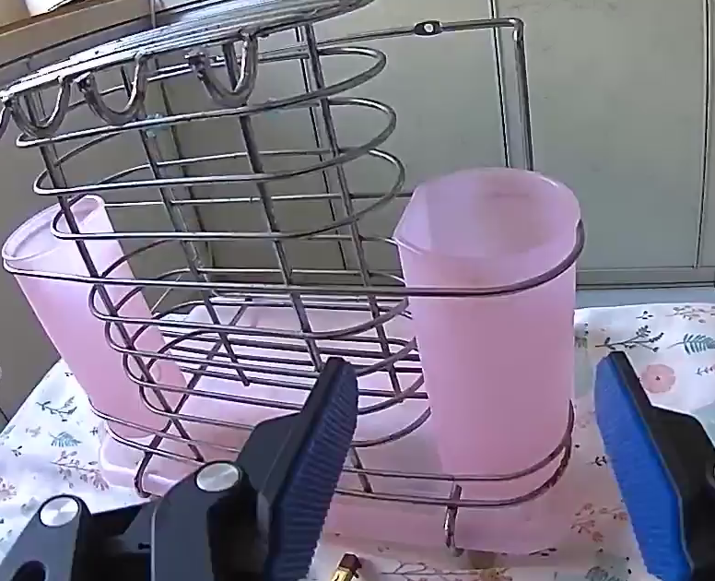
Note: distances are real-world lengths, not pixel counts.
1. Any idea how far the spot at pixel (474, 418) is from the spot at pixel (383, 487)?
82 mm.
2. Between the spot at pixel (139, 149) and the spot at pixel (333, 554), what's the distance?
1102 mm.
3. checking depth order, the spot at pixel (139, 149) or the spot at pixel (383, 487) nearer the camera?
The spot at pixel (383, 487).
4. how far away is the spot at pixel (664, 66) from the camera in this shot
841 mm.
5. Checking: how far is the spot at pixel (474, 418) from my camera right now?
202 mm.
6. Hey, which is nearer the camera, the spot at pixel (545, 193) or the spot at pixel (333, 554)?
The spot at pixel (545, 193).
7. What distance is there between the spot at pixel (664, 66) and the spot at pixel (545, 193)?
887 mm.
